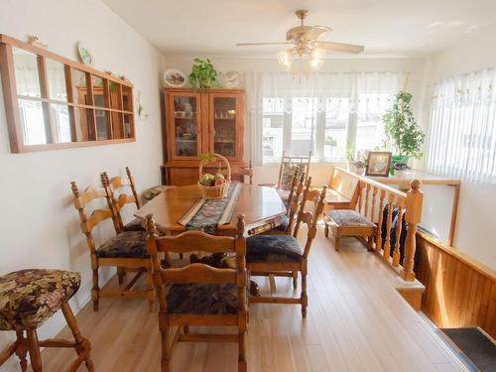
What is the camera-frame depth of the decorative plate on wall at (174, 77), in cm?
395.9
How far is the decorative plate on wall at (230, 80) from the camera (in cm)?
409.8
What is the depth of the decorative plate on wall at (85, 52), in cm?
212.5
